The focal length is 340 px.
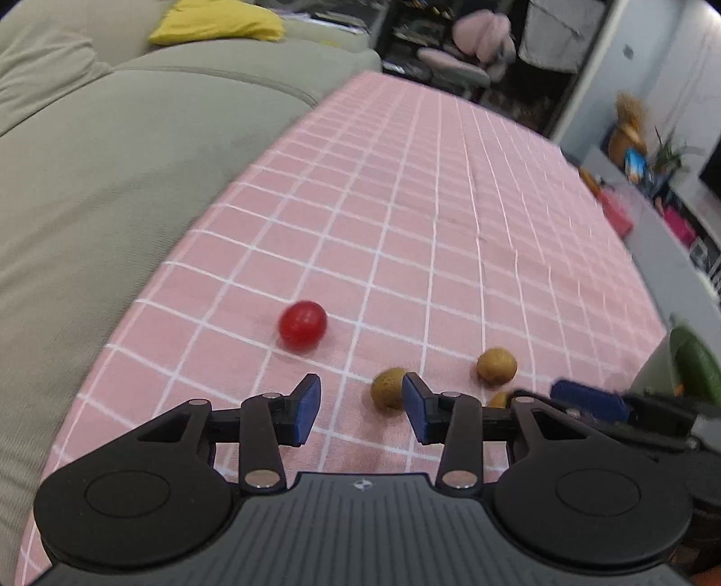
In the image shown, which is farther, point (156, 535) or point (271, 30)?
point (271, 30)

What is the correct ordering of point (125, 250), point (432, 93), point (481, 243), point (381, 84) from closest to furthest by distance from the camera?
point (125, 250), point (481, 243), point (381, 84), point (432, 93)

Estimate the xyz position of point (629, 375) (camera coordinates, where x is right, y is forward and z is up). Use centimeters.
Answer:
(27.7, 26.2, -7.5)

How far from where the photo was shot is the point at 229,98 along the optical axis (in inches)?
17.55

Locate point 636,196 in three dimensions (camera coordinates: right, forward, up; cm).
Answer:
(174.1, 152.7, 68.4)

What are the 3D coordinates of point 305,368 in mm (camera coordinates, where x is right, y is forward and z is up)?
(-34, 192, -38)

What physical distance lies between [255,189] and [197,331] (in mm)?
161

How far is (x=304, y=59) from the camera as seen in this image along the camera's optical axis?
0.709 m

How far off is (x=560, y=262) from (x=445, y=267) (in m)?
0.180

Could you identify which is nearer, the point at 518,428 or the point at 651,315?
the point at 518,428

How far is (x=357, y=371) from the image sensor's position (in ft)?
0.655

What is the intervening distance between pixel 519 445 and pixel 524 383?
0.168 metres

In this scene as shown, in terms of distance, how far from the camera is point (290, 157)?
343mm

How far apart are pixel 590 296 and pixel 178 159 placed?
19.22 inches

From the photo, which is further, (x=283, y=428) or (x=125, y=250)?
(x=125, y=250)

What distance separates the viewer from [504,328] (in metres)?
0.254

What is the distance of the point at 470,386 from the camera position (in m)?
0.211

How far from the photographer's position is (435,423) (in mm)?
102

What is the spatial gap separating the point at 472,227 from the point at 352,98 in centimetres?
39.8

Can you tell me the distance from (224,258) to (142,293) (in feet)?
0.219

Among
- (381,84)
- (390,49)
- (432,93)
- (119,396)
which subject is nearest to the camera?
(119,396)

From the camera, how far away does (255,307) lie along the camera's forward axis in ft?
0.689

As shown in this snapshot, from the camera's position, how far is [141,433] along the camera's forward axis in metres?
0.070
